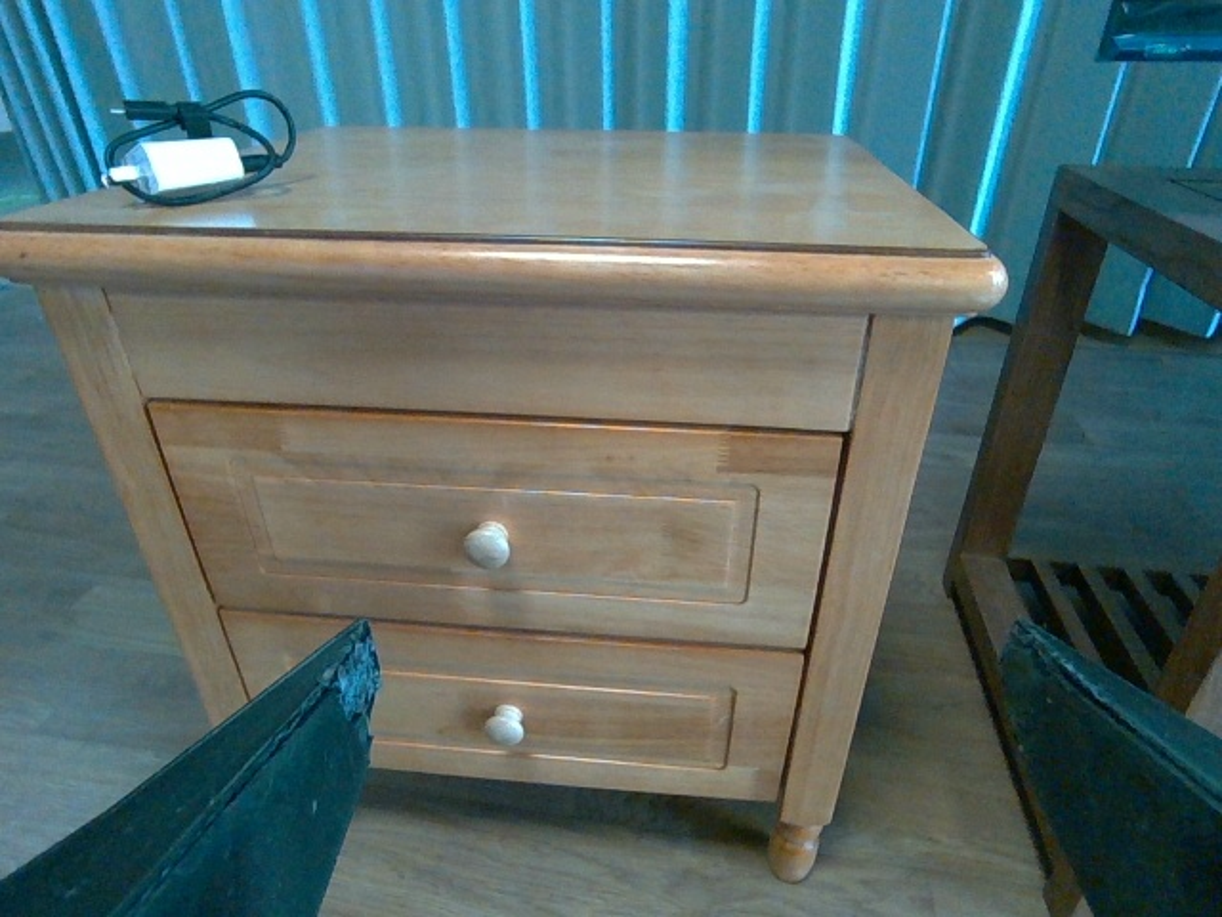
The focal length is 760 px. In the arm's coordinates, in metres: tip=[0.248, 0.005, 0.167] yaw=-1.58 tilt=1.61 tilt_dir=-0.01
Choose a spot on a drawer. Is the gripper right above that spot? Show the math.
Drawer: at (655, 717)
Spot straight below the gripper: below the picture
Error right in the picture ≈ 0.013 m
Error up in the picture ≈ 0.294 m
Picture right, in the arm's axes = (cos(yaw), sin(yaw)) = (cos(-1.58), sin(-1.58)) = (-0.009, -1.000)
Picture up, in the arm's axes = (-sin(yaw), cos(yaw)) = (1.000, -0.009)
Move = error right × picture right + error up × picture up = 0.013 × (-0.009, -1.000) + 0.294 × (1.000, -0.009) = (0.294, -0.016) m
Target = tip + move = (0.248, 0.005) + (0.294, -0.016) = (0.542, -0.011) m
Distance to move = √(0.294² + (-0.016)²) = 0.294 m
Lined up (within 0.02 m)? 0.294 ≥ 0.02, so no
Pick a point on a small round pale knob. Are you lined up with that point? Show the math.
Small round pale knob: at (503, 726)
Spot straight below the gripper: below the picture
Error right in the picture ≈ -0.089 m
Error up in the picture ≈ 0.288 m
Picture right, in the arm's axes = (cos(yaw), sin(yaw)) = (cos(-1.58), sin(-1.58)) = (-0.009, -1.000)
Picture up, in the arm's axes = (-sin(yaw), cos(yaw)) = (1.000, -0.009)
Move = error right × picture right + error up × picture up = -0.089 × (-0.009, -1.000) + 0.288 × (1.000, -0.009) = (0.289, 0.086) m
Target = tip + move = (0.248, 0.005) + (0.289, 0.086) = (0.537, 0.091) m
Distance to move = √(0.289² + 0.086²) = 0.302 m
Lined up (within 0.02 m)? 0.302 ≥ 0.02, so no
